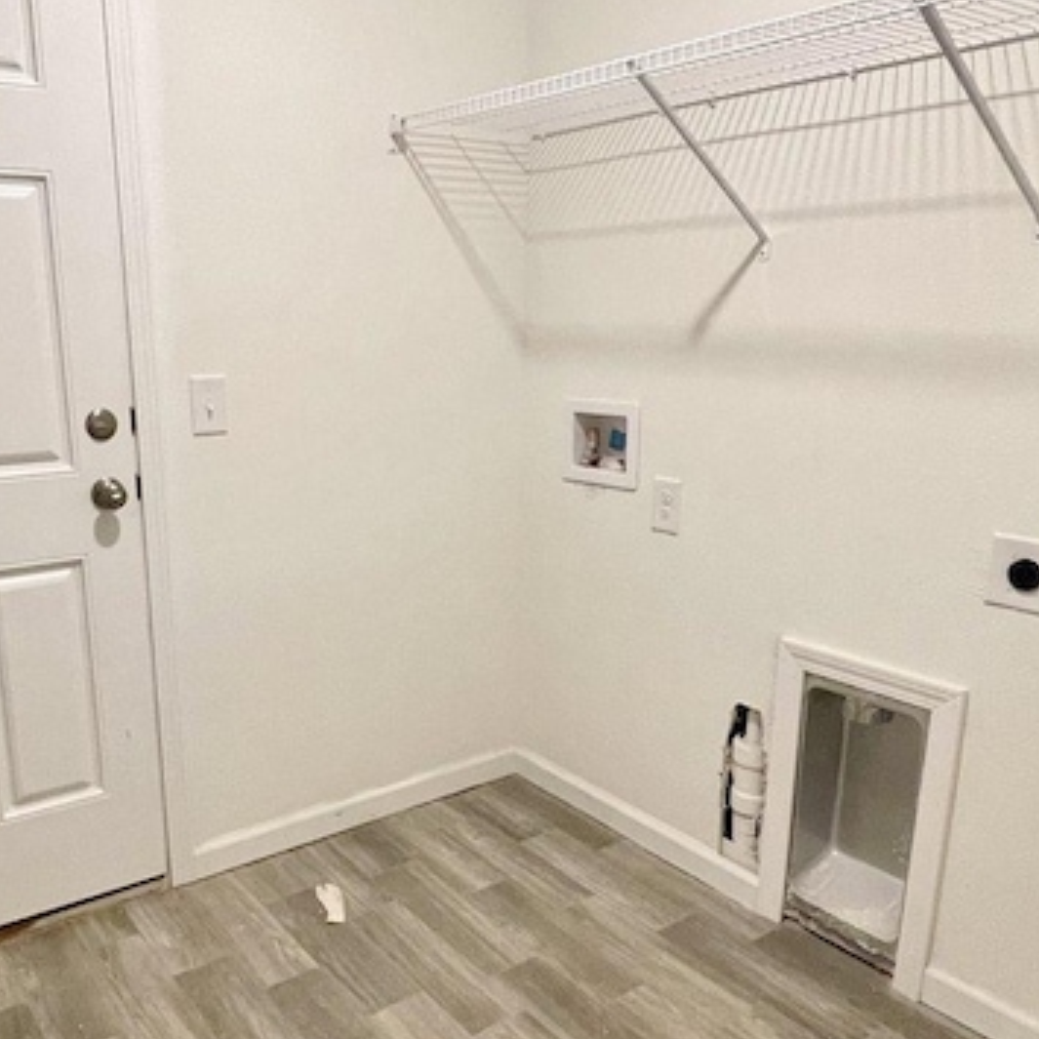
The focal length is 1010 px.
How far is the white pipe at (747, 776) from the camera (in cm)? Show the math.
Opposite edges: (745, 705), (744, 867)
Real size ≈ 35.2 cm
Size in the image = sqrt((745 - 744)^2 + (867 - 705)^2) = 162 px
Depth = focal length * real size / size in the image = 1010 * 35.2 / 162 = 219.5 cm
